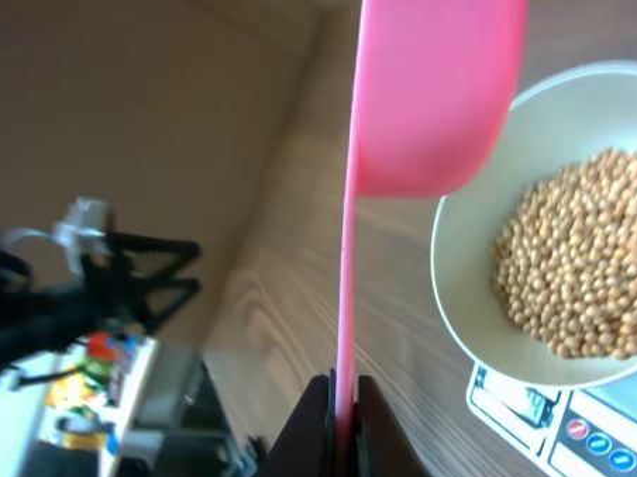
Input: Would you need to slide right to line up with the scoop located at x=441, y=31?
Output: Yes
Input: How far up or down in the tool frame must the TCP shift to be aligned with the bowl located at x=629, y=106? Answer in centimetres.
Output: The gripper should go 3.2 cm up.
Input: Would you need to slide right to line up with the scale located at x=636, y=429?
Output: Yes
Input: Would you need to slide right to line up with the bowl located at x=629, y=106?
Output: Yes
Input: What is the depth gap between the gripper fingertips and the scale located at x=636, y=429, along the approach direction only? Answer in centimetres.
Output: 10.8 cm forward.
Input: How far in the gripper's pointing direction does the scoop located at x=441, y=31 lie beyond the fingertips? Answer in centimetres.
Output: Looks like 3.8 cm.
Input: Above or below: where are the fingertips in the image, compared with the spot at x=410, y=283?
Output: The fingertips appear below the spot at x=410, y=283 in the image.
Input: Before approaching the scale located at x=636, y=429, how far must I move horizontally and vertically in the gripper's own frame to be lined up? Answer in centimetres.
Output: You'd move 15.8 cm right and 13.0 cm down.
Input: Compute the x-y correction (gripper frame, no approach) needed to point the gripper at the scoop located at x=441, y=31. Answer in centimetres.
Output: Shift 2.1 cm right and 6.9 cm up.
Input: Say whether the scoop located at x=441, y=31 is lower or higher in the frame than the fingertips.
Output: In the frame, the scoop located at x=441, y=31 appears higher than the fingertips.
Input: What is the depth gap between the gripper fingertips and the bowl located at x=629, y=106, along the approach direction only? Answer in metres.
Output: 0.171 m or so.
